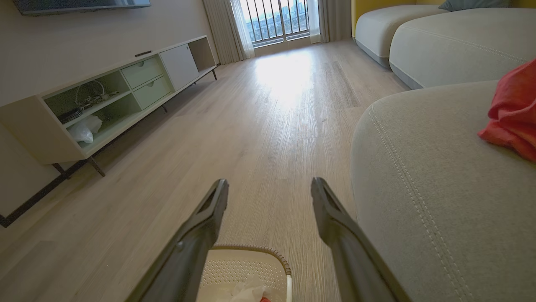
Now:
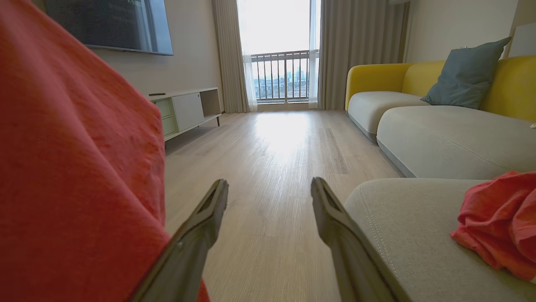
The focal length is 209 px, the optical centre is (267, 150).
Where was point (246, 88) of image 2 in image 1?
[238, 32]
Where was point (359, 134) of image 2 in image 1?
[369, 62]
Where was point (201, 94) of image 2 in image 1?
[189, 45]
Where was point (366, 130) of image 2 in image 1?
[376, 55]
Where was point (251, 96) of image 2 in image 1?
[245, 40]
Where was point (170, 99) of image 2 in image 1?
[157, 56]
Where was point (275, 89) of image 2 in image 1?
[271, 28]
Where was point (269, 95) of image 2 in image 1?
[265, 36]
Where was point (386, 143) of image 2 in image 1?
[400, 65]
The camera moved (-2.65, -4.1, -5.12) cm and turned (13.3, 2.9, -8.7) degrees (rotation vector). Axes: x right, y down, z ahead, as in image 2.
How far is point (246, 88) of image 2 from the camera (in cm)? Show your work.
Same point in image 1: (238, 32)
Lens distortion: small
Corrected for the turn = (238, 32) rotated by (-13.3, -2.9, 8.7) degrees = (244, 85)
Disparity in y = 85 - 88 = -3 px, too small to triangulate
Depth ~ 348.3 cm
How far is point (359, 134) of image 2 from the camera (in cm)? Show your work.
Same point in image 1: (369, 62)
Lens distortion: small
Corrected for the turn = (369, 62) rotated by (-13.3, -2.9, 8.7) degrees = (358, 130)
Disparity in y = 130 - 134 = -4 px, too small to triangulate
Depth ~ 201.0 cm
